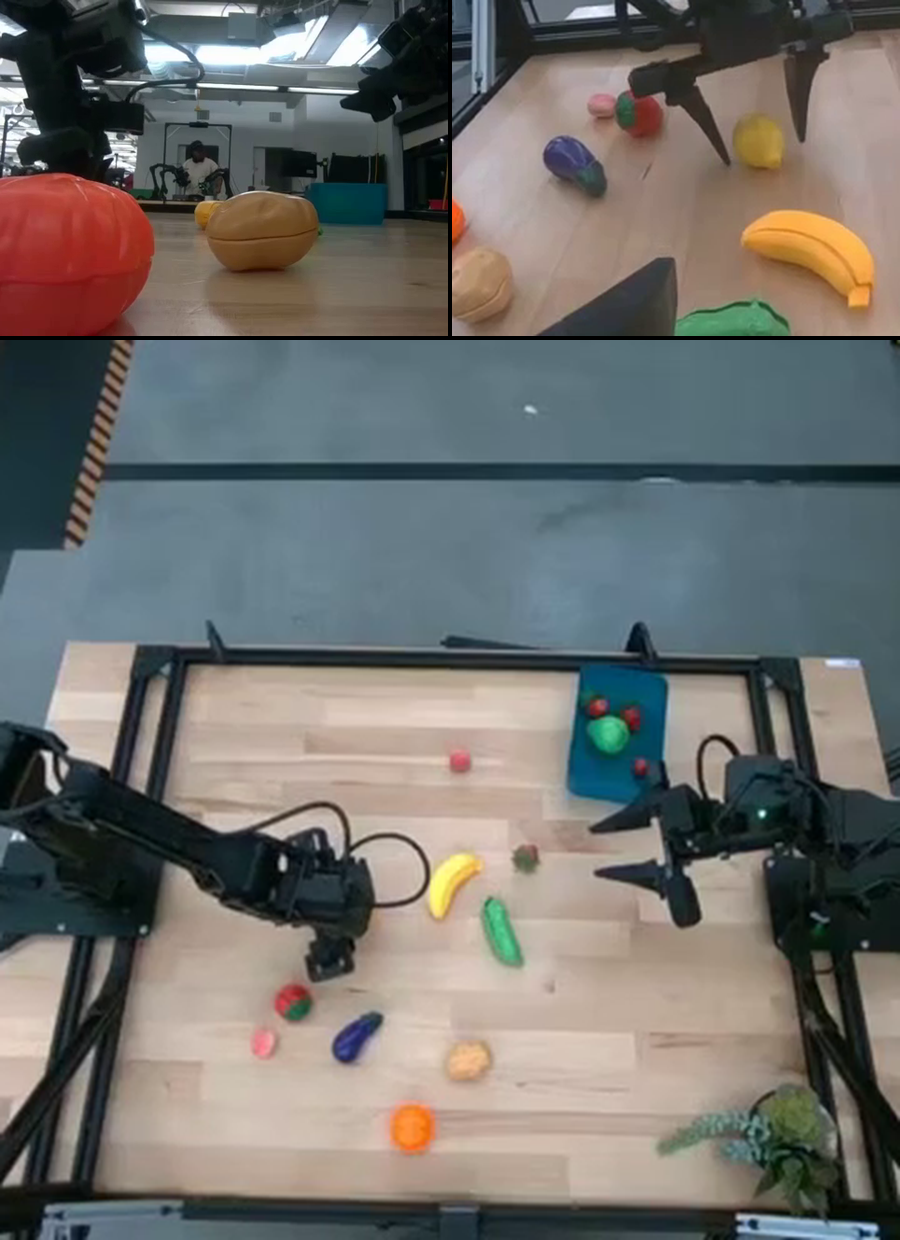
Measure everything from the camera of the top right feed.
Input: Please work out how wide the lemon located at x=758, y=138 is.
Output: Best guess: 4.2 cm.
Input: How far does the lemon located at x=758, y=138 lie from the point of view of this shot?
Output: Depth: 40.9 cm.
